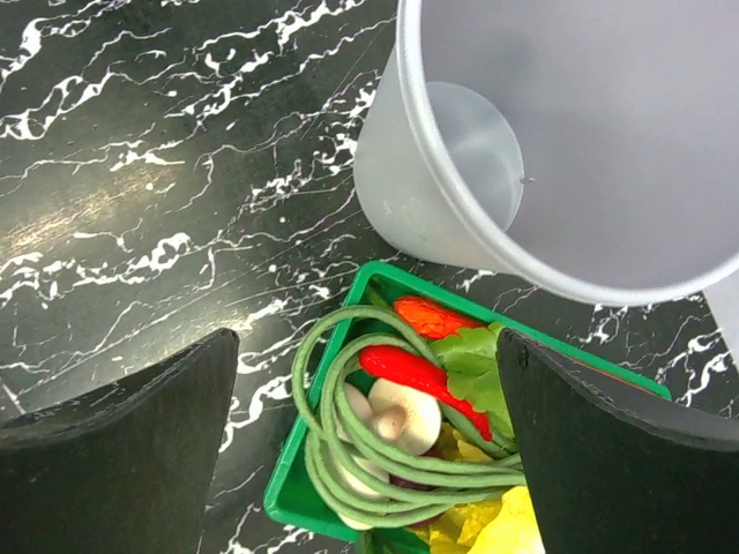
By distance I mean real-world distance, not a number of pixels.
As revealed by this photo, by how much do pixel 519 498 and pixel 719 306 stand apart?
37.6cm

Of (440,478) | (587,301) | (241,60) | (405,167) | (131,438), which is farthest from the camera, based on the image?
(241,60)

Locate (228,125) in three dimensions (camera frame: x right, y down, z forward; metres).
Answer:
(-0.142, -0.152, 0.436)

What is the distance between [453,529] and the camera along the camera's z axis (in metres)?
0.448

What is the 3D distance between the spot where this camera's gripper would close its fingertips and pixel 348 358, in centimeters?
25.3

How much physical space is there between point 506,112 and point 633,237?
246 mm

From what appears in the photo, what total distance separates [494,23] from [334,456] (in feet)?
1.316

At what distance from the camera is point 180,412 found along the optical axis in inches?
4.07

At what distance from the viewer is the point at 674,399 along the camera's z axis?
56.1 cm

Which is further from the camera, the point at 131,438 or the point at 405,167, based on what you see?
the point at 405,167

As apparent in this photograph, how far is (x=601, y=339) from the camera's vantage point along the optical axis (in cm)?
53.5

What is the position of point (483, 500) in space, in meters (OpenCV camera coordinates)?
(0.099, 0.198, 0.408)

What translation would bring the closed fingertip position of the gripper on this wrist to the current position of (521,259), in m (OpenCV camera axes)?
(0.070, -0.030, 0.060)

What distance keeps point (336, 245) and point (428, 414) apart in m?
0.190

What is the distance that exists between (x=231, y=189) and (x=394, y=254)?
17.5 centimetres

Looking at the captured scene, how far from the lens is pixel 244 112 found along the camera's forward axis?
0.439 metres

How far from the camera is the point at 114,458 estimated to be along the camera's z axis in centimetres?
7.7

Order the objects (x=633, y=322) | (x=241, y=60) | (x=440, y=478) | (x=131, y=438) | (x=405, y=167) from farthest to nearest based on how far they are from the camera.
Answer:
(x=633, y=322)
(x=241, y=60)
(x=440, y=478)
(x=405, y=167)
(x=131, y=438)

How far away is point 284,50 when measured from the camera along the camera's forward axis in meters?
0.446

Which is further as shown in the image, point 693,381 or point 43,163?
point 693,381

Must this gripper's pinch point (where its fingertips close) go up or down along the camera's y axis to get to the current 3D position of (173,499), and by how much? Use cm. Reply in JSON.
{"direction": "down", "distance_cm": 2.9}

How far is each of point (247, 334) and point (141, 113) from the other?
9.06 inches

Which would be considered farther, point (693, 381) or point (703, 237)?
point (693, 381)

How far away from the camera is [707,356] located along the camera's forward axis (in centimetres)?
57.1

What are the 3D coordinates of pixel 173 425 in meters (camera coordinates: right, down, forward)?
(-0.045, 0.032, 0.100)

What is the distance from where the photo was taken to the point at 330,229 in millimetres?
461

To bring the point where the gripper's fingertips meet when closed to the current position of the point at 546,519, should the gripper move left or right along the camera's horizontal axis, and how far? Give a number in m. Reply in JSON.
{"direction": "right", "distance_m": 0.044}
